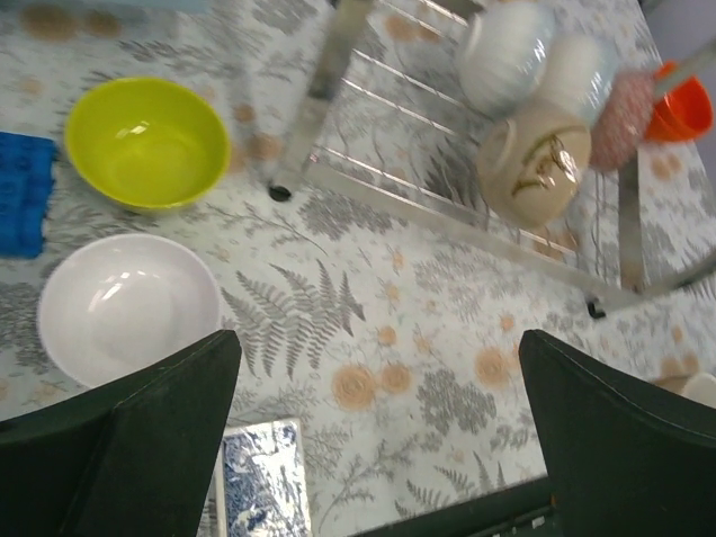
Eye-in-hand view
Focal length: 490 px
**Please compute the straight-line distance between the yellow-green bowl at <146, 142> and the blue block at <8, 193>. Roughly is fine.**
11 cm

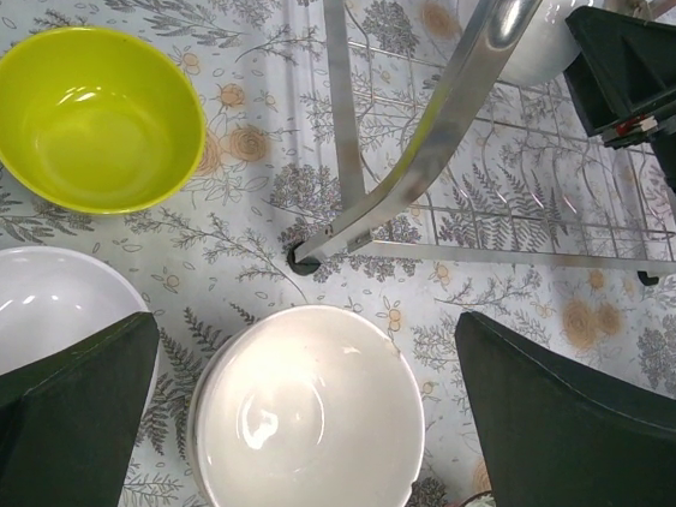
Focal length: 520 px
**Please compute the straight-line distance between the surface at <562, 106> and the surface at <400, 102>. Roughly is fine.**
21 cm

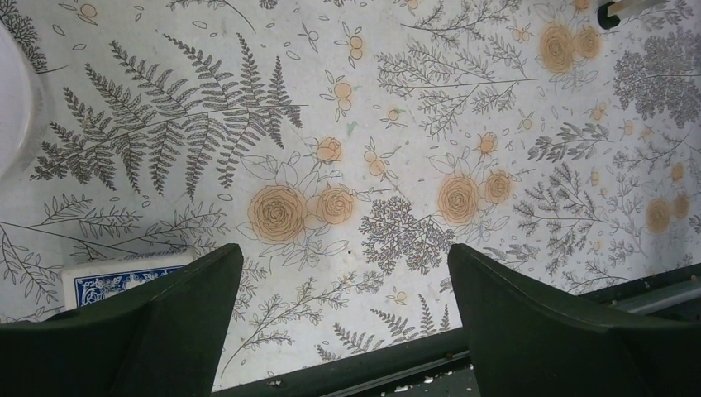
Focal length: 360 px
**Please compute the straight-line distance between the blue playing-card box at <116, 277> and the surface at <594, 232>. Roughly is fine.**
40 cm

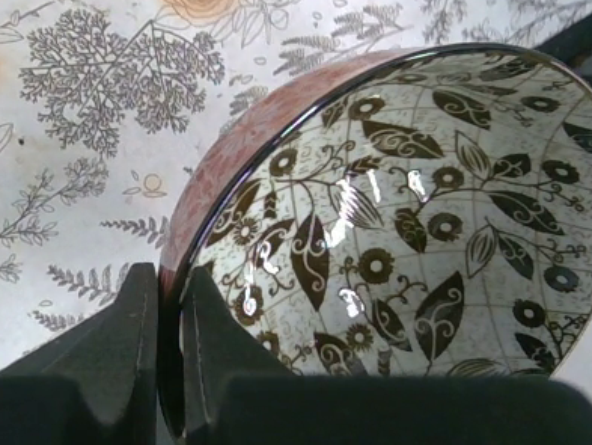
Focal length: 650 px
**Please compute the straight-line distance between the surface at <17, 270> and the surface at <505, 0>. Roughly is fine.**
27 cm

